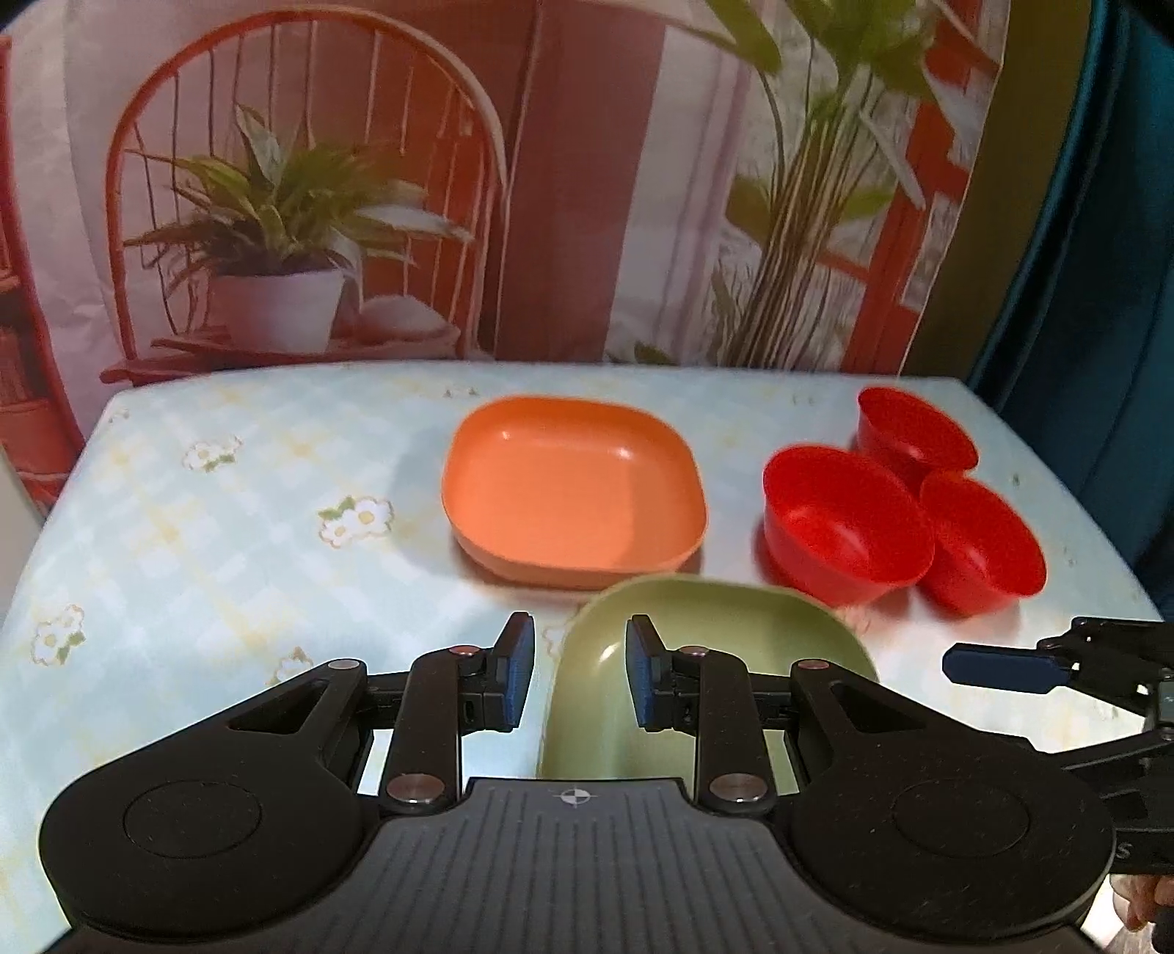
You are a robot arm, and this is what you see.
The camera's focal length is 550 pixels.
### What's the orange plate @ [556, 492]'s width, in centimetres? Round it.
Around 15 centimetres.

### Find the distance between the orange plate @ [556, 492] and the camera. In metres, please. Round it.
Around 0.34 metres.

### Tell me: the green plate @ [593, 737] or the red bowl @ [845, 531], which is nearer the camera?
The green plate.

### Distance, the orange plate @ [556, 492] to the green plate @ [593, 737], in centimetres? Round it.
Around 16 centimetres.

